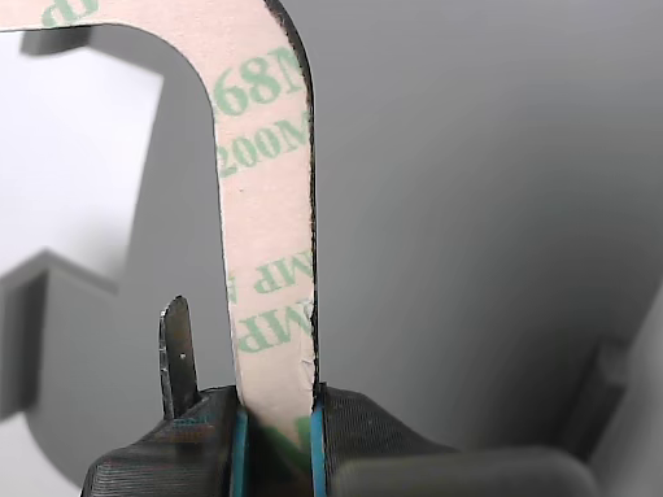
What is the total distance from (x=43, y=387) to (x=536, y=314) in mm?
170

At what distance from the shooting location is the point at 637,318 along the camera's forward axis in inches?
8.76

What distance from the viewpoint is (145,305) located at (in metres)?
0.271

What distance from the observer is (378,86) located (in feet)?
0.737

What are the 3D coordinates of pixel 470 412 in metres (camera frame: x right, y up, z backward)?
(0.040, -0.047, -0.251)

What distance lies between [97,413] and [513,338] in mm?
144

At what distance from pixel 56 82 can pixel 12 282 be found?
0.069m

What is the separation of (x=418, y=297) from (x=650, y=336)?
82mm

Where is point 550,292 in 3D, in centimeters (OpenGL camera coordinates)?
(5.8, -1.2, -23.0)

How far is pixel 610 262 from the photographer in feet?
0.724

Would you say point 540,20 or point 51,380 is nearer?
point 540,20

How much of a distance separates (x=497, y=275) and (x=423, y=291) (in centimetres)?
2.1

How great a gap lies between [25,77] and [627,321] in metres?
0.208

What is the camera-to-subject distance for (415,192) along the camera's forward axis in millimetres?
233

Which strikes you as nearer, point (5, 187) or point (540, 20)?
point (540, 20)

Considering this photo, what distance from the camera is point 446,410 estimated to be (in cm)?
25.4

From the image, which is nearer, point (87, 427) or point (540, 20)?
point (540, 20)

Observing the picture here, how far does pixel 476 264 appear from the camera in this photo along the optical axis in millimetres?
234

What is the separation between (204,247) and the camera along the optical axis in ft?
0.846

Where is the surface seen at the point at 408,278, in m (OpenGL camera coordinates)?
(0.021, -0.008, -0.243)

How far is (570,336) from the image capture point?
23.2 centimetres
